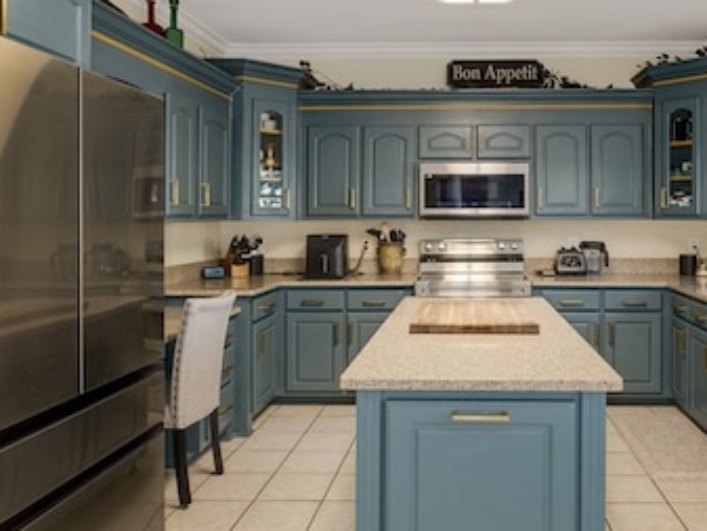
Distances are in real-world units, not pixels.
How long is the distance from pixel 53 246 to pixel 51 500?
24.9 inches

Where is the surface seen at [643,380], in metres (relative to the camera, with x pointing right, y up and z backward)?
(2.02, -0.81, -4.12)

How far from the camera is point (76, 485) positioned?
1887 millimetres

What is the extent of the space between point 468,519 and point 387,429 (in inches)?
13.5

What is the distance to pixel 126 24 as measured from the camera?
10.4 feet

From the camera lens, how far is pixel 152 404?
2.24m

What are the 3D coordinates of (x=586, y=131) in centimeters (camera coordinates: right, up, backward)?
(175, 101, -436)

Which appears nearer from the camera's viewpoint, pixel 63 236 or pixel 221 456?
pixel 63 236

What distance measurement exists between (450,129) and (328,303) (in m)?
1.56

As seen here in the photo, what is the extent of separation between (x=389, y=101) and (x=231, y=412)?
94.3 inches

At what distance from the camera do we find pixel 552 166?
445cm

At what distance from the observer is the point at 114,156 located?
1.97 meters

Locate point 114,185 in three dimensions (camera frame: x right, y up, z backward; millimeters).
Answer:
(-671, 242, -1975)

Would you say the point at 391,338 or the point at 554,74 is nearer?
the point at 391,338

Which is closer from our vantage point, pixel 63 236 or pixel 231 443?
pixel 63 236

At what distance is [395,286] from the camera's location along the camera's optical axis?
175 inches

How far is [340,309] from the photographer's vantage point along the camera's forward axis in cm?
454

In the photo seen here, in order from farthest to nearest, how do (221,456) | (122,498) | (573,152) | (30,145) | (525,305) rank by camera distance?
(573,152) > (221,456) > (525,305) > (122,498) > (30,145)

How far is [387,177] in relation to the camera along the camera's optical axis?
15.5 feet

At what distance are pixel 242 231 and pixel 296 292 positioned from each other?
0.96m

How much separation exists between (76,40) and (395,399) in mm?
1716

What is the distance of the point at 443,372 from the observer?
1805mm

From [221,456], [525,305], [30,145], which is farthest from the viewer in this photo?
[221,456]
